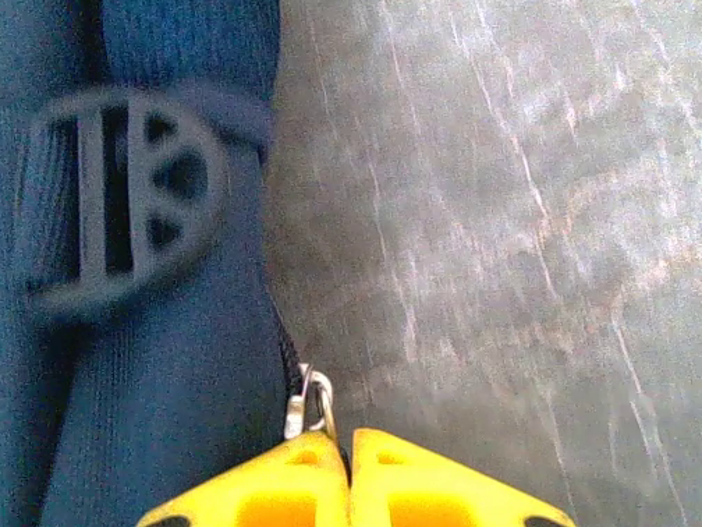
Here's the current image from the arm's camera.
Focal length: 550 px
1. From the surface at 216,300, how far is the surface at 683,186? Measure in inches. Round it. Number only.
3
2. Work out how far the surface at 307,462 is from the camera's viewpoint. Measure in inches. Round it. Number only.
3
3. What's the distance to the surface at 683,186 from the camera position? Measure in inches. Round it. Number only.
4
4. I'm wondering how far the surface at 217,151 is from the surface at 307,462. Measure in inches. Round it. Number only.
2
